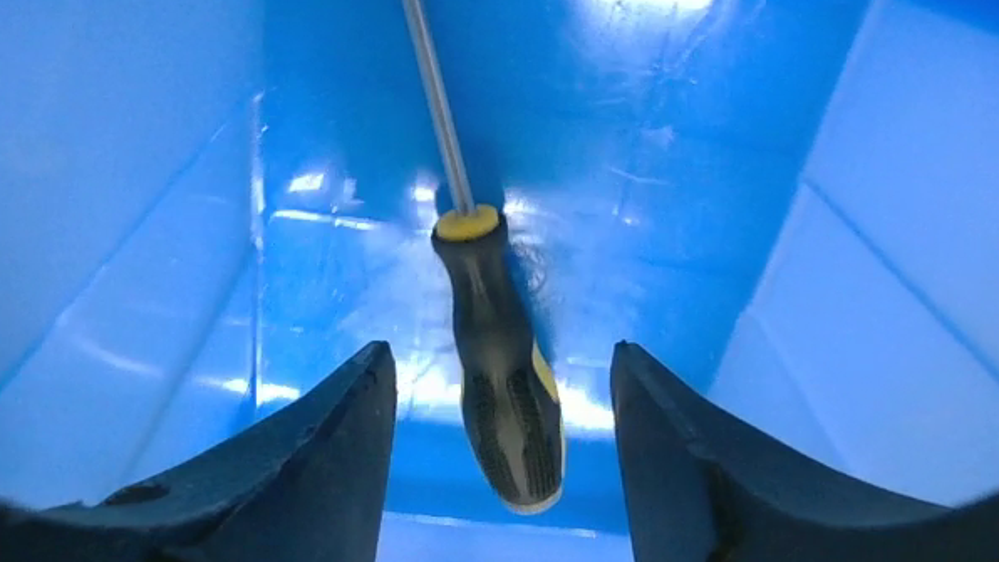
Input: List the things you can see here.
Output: screwdriver, blue bin, two black gripper fingers
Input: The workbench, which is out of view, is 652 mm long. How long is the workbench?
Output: 652 mm
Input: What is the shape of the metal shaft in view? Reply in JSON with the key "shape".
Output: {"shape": "long, thin and straight"}
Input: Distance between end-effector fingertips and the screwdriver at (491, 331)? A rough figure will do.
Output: 1 inch from the fingertips.
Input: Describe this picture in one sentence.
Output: A screwdriver with a black and yellow handle lies in a shiny blue plastic container, with two dark gripper fingers reaching in from the bottom of the view.
